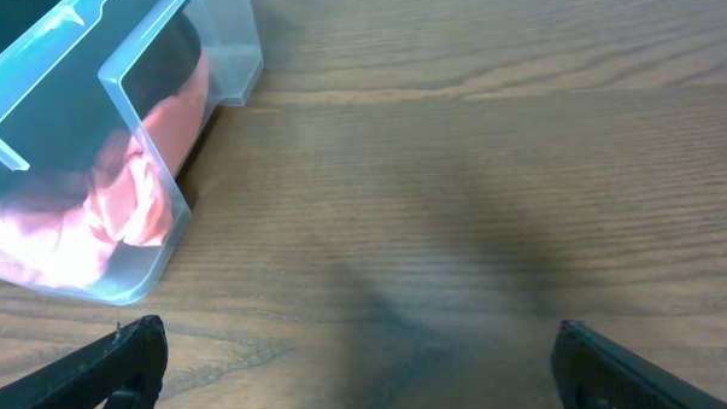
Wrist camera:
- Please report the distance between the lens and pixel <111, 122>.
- Pixel <111, 122> sits about 195 millimeters away.
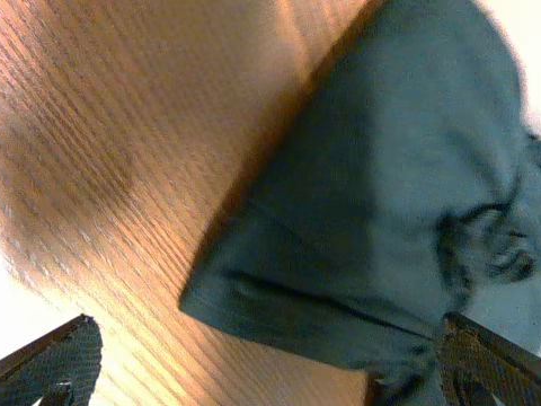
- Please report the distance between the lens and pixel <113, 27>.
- Pixel <113, 27> sits about 121 millimeters away.
